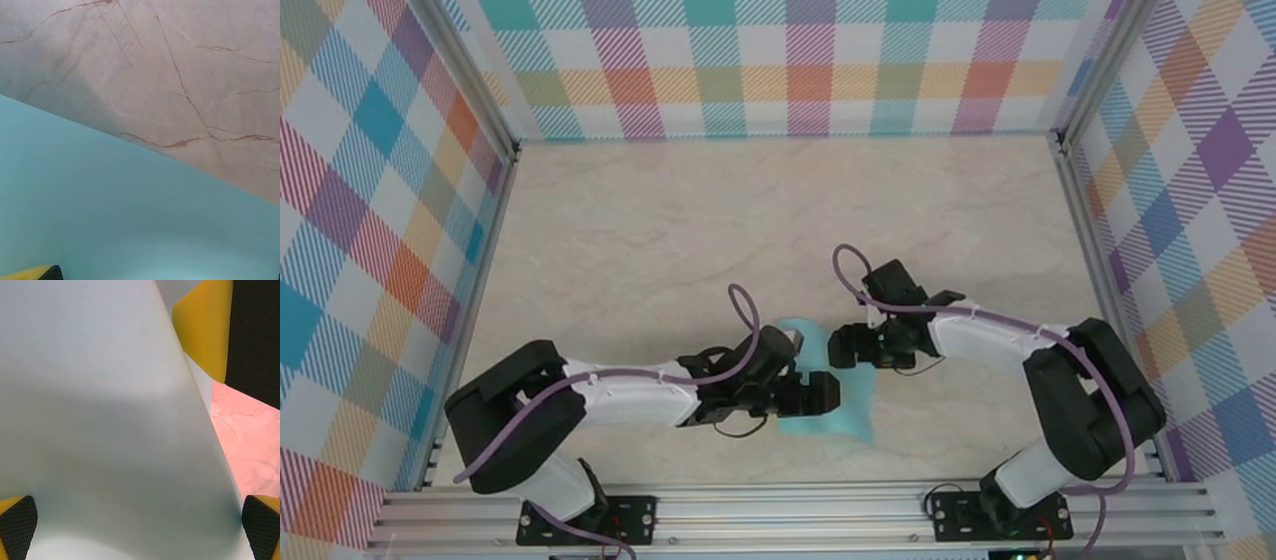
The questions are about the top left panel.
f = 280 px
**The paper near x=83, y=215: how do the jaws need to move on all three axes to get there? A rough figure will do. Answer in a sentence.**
Along the gripper's own axes, the paper near x=83, y=215 is offset from the fingertips by 3 cm to the left, 2 cm up and 1 cm forward.

